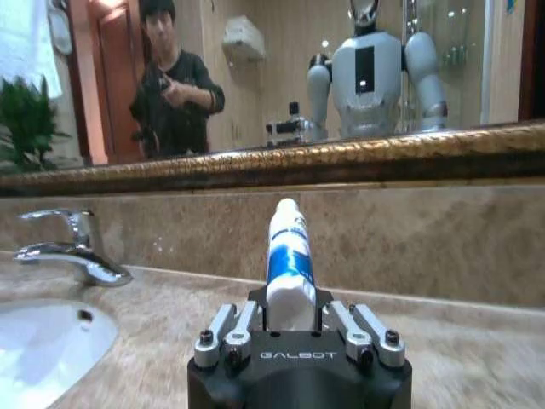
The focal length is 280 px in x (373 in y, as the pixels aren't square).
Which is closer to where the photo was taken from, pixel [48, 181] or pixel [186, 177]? pixel [186, 177]
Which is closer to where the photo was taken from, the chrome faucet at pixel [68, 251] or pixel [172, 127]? the chrome faucet at pixel [68, 251]
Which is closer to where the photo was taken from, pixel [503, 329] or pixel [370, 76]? pixel [503, 329]
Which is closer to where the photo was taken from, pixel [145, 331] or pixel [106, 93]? pixel [145, 331]
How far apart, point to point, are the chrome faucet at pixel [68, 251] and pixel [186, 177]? approximately 241 millimeters
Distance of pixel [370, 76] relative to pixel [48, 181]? approximately 1096 millimeters
